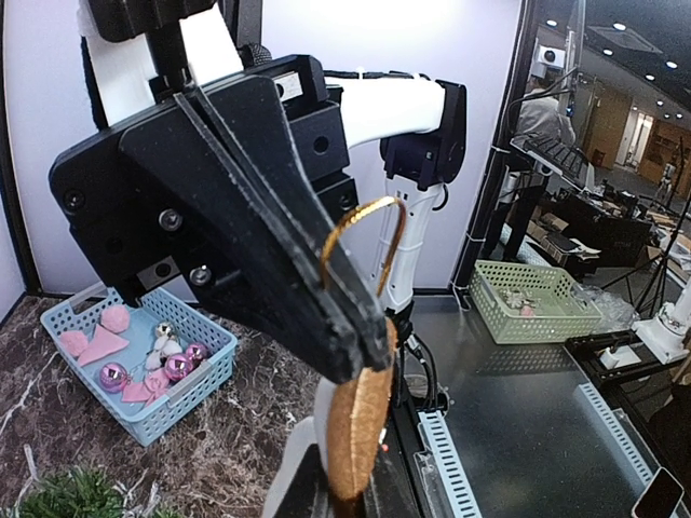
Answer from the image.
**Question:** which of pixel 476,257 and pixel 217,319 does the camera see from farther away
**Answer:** Pixel 476,257.

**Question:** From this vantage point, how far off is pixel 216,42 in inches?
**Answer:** 4.1 inches.

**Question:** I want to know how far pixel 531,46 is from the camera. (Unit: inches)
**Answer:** 21.9 inches.

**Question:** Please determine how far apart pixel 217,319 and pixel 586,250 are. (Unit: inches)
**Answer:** 125.6 inches.

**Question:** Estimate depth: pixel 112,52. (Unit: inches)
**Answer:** 3.5 inches.

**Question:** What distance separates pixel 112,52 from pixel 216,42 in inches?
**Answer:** 1.4 inches.

